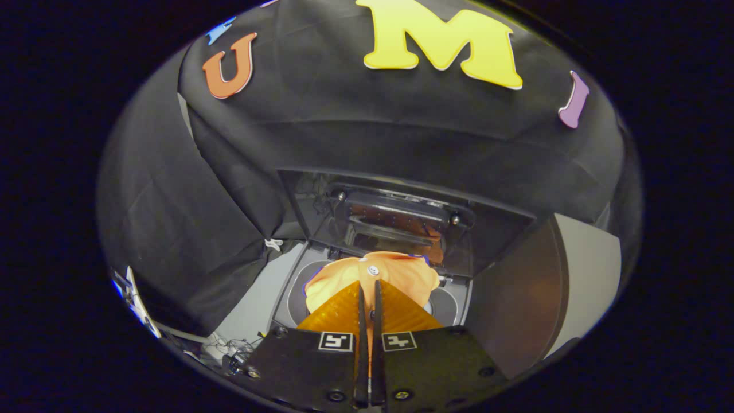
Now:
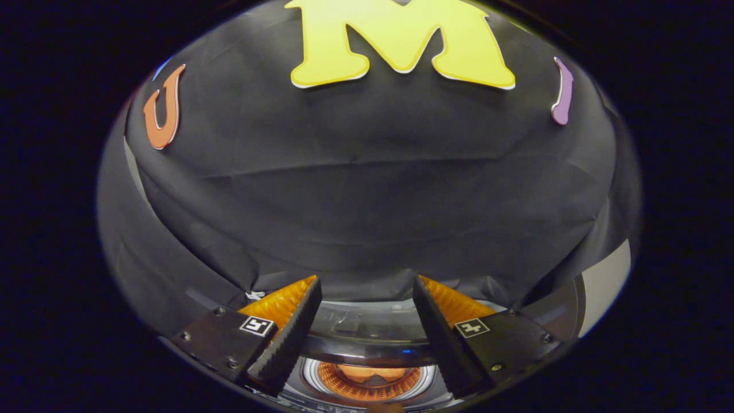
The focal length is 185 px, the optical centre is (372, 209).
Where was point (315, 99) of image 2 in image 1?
[378, 76]
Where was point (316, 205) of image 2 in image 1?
[359, 153]
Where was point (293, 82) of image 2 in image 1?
[365, 64]
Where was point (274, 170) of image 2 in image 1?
[333, 122]
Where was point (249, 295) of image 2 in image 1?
[267, 242]
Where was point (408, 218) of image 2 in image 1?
[429, 177]
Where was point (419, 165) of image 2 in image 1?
[444, 133]
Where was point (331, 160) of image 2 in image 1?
[380, 119]
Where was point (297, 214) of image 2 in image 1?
[340, 160]
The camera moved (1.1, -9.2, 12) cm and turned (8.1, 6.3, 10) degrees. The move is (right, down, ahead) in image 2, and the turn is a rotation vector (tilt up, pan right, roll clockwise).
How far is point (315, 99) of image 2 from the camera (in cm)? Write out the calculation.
In image 1: (378, 76)
Lens distortion: too large to triangulate
Estimated depth: about 22.9 cm
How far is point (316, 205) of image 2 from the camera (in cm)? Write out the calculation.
In image 1: (359, 153)
Lens distortion: too large to triangulate
Estimated depth: about 44.4 cm
